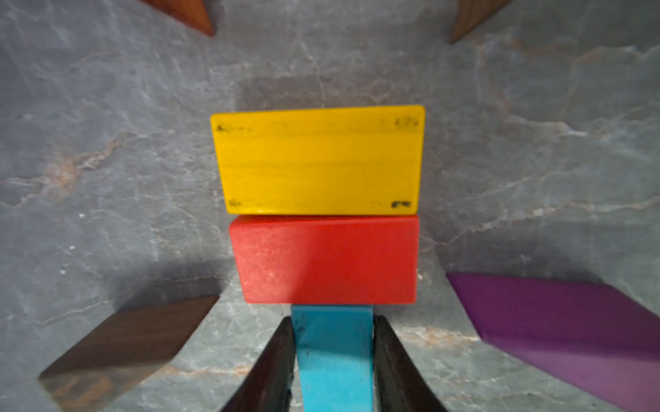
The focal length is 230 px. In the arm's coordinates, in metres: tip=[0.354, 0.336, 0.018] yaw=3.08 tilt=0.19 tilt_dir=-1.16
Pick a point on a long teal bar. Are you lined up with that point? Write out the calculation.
Long teal bar: at (333, 352)
Where the gripper would land: (332, 333)
Gap right in the picture ≈ 0.001 m
Gap up in the picture ≈ 0.000 m
Picture right, in the arm's axes = (cos(yaw), sin(yaw)) = (cos(3.08), sin(3.08)) = (-0.998, 0.062)
Picture up, in the arm's axes = (-sin(yaw), cos(yaw)) = (-0.062, -0.998)
Move = gap right × picture right + gap up × picture up = 0.001 × (-0.998, 0.062) + 0.000 × (-0.062, -0.998) = (-0.001, 0.000) m
Target = tip + move = (0.354, 0.336) + (-0.001, 0.000) = (0.353, 0.336) m
Length of the move = √((-0.001)² + 0.000²) = 0.001 m
Lined up (within 0.02 m)? 0.001 < 0.02, so yes
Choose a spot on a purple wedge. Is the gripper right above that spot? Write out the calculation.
Purple wedge: at (564, 328)
Where the gripper would land: (332, 333)
Gap right in the picture ≈ 0.070 m
Gap up in the picture ≈ 0.023 m
Picture right, in the arm's axes = (cos(yaw), sin(yaw)) = (cos(3.08), sin(3.08)) = (-0.998, 0.062)
Picture up, in the arm's axes = (-sin(yaw), cos(yaw)) = (-0.062, -0.998)
Move = gap right × picture right + gap up × picture up = 0.070 × (-0.998, 0.062) + 0.023 × (-0.062, -0.998) = (-0.071, -0.019) m
Target = tip + move = (0.354, 0.336) + (-0.071, -0.019) = (0.283, 0.317) m
Length of the move = √((-0.071)² + (-0.019)²) = 0.073 m
Lined up (within 0.02 m)? 0.073 ≥ 0.02, so no
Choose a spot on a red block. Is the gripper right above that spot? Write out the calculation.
Red block: at (325, 260)
Where the gripper would land: (332, 333)
Gap right in the picture ≈ -0.002 m
Gap up in the picture ≈ 0.036 m
Picture right, in the arm's axes = (cos(yaw), sin(yaw)) = (cos(3.08), sin(3.08)) = (-0.998, 0.062)
Picture up, in the arm's axes = (-sin(yaw), cos(yaw)) = (-0.062, -0.998)
Move = gap right × picture right + gap up × picture up = -0.002 × (-0.998, 0.062) + 0.036 × (-0.062, -0.998) = (0.000, -0.036) m
Target = tip + move = (0.354, 0.336) + (0.000, -0.036) = (0.354, 0.300) m
Length of the move = √(0.000² + (-0.036)²) = 0.036 m
Lined up (within 0.02 m)? 0.036 ≥ 0.02, so no
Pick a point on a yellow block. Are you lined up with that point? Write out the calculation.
Yellow block: at (317, 160)
Where the gripper would land: (332, 333)
Gap right in the picture ≈ -0.004 m
Gap up in the picture ≈ 0.067 m
Picture right, in the arm's axes = (cos(yaw), sin(yaw)) = (cos(3.08), sin(3.08)) = (-0.998, 0.062)
Picture up, in the arm's axes = (-sin(yaw), cos(yaw)) = (-0.062, -0.998)
Move = gap right × picture right + gap up × picture up = -0.004 × (-0.998, 0.062) + 0.067 × (-0.062, -0.998) = (0.000, -0.067) m
Target = tip + move = (0.354, 0.336) + (0.000, -0.067) = (0.354, 0.269) m
Length of the move = √(0.000² + (-0.067)²) = 0.067 m
Lined up (within 0.02 m)? 0.067 ≥ 0.02, so no
